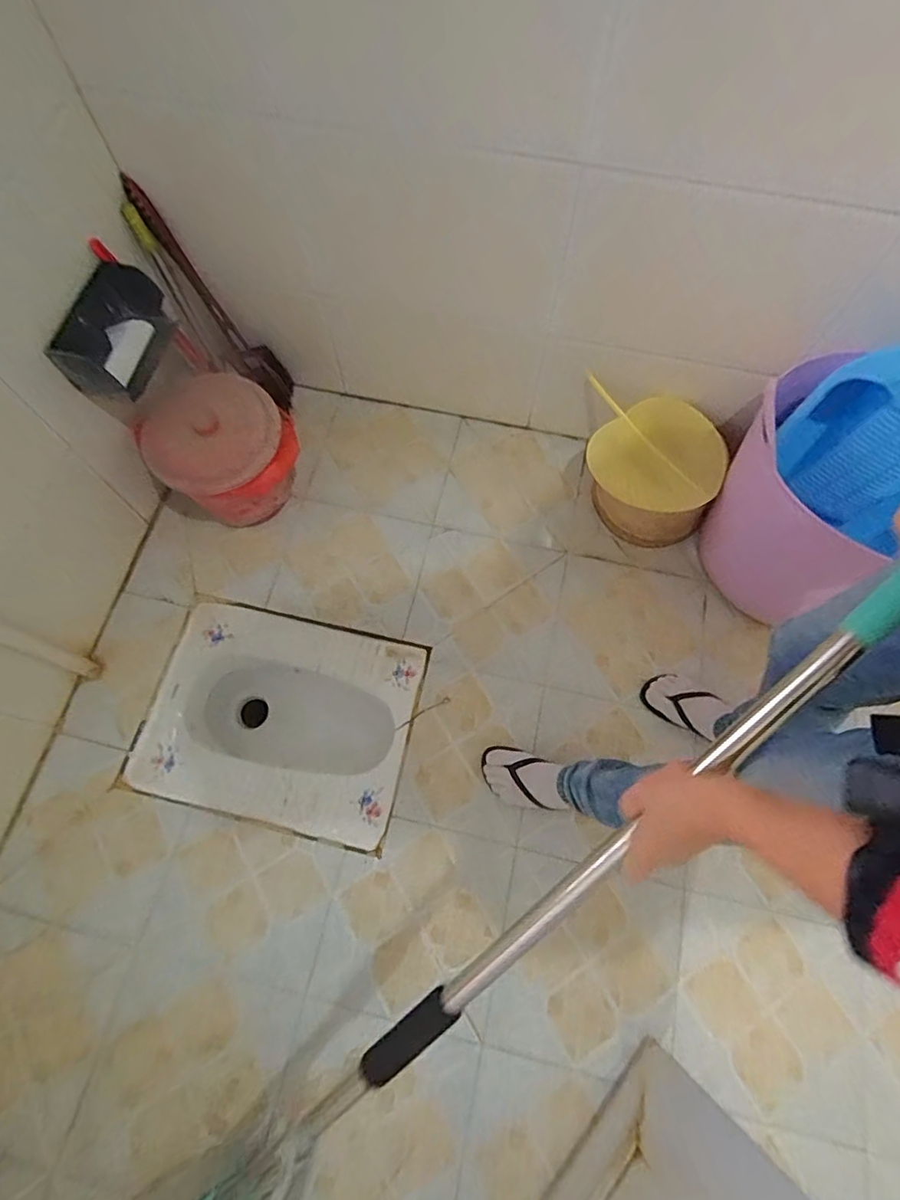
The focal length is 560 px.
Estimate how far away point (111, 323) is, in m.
0.908
